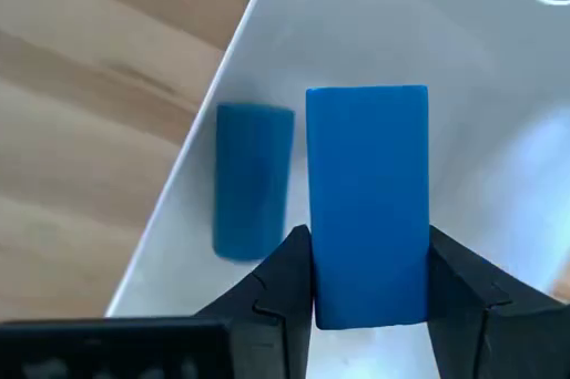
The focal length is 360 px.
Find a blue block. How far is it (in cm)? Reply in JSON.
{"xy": [368, 120], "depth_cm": 8.3}
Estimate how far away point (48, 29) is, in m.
0.131
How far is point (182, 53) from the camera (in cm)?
14.8
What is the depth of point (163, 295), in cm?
17.4
